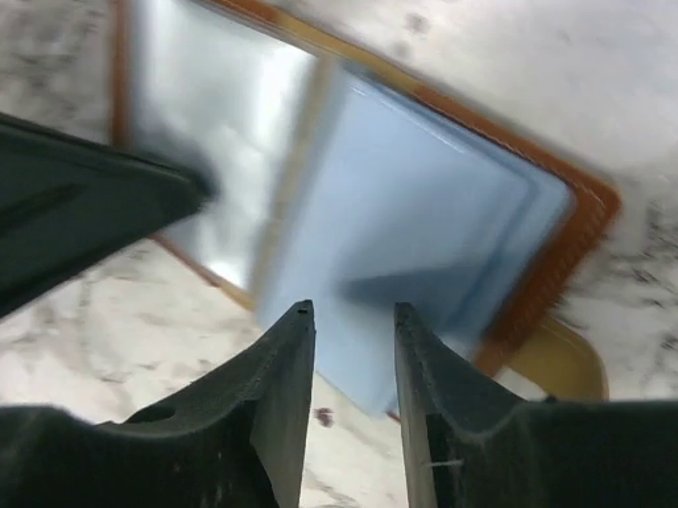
does the camera sit more than 40 cm from pixel (158, 366)
Reply YES or NO. NO
Need depth of pixel (104, 108) from the camera. Tell me briefly. Around 20.0 cm.
depth from camera for pixel (445, 408)
Tell me briefly. 7.4 cm, roughly.
Who's closer to the camera, pixel (573, 363) or pixel (269, 195)? Answer in a sentence. Pixel (573, 363) is nearer the lens.
